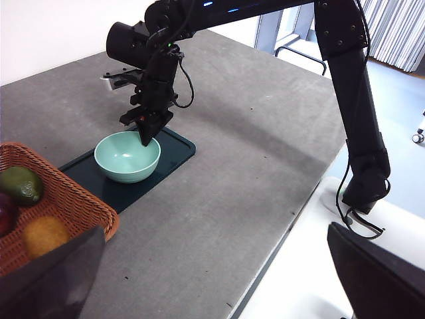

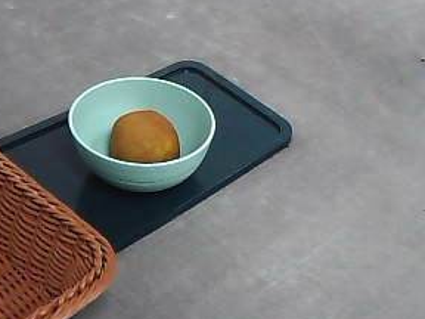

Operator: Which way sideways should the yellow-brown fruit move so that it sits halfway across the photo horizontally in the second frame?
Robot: Right
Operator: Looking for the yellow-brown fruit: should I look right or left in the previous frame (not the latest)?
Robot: Left
